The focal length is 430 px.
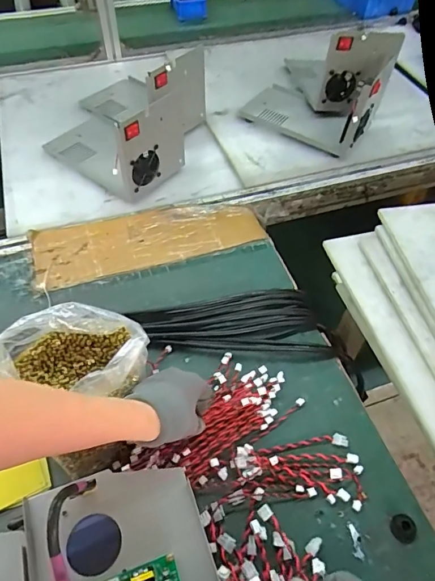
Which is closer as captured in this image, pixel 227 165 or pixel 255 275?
pixel 255 275

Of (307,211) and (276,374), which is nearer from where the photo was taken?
(276,374)

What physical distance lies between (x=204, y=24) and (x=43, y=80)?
556 mm

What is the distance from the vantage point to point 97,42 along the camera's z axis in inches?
46.11

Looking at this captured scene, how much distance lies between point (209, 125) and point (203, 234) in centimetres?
35.0

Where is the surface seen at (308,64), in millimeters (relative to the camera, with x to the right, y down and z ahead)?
(259, -640, 1211)

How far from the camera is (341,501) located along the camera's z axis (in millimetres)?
526

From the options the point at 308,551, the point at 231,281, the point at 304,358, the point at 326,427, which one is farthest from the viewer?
the point at 231,281

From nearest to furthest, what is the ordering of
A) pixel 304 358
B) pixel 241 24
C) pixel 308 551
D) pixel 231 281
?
pixel 308 551, pixel 304 358, pixel 231 281, pixel 241 24

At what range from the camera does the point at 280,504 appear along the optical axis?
0.524m

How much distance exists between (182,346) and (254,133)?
1.841 ft

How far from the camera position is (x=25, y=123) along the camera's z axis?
0.971 meters

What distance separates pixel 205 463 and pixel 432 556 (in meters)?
0.283

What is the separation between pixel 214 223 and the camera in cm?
80.3

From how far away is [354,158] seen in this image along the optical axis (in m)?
0.927

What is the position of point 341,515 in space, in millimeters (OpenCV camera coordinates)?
(150, 273, 519)

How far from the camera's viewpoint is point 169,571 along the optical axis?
40.6 cm

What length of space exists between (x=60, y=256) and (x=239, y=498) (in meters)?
0.485

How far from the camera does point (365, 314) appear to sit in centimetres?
61.7

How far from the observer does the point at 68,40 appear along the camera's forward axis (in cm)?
119.7

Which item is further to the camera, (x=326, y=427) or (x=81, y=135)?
(x=81, y=135)

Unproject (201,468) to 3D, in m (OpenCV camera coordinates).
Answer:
(-0.020, 0.225, 0.539)

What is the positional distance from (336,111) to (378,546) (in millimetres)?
853
